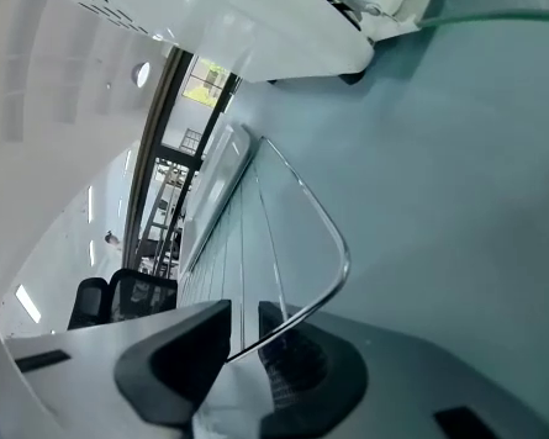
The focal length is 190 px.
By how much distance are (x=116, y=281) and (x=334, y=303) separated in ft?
3.207

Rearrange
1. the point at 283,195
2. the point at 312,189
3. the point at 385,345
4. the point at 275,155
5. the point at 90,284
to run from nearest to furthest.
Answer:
the point at 385,345, the point at 312,189, the point at 283,195, the point at 275,155, the point at 90,284

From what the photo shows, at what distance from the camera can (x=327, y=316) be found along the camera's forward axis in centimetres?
11.1

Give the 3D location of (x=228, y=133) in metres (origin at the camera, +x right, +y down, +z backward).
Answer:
(-0.092, -0.181, -0.360)

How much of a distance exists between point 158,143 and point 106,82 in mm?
4289

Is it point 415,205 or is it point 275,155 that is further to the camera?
point 275,155

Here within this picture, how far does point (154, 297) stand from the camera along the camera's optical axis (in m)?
0.713

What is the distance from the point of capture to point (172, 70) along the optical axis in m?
0.468

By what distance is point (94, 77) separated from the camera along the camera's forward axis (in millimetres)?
2006

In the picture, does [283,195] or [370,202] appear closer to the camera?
[370,202]

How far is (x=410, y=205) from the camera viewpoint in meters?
0.075

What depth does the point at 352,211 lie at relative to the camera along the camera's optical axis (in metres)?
0.100

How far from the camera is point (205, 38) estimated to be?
0.125 meters

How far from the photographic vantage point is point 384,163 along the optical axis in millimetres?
90

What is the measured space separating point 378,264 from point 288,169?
0.110m

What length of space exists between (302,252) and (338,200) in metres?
0.040

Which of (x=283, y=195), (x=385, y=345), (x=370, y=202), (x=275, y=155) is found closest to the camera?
(x=385, y=345)

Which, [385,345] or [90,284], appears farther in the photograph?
[90,284]

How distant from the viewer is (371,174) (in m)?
0.095

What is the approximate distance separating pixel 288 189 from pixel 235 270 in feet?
0.339

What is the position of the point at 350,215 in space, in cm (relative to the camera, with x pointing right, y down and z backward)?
(4.2, -0.2, -10.1)

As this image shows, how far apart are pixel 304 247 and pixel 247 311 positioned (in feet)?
0.271

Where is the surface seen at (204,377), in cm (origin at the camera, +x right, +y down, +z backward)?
(-3.2, 8.1, -7.3)
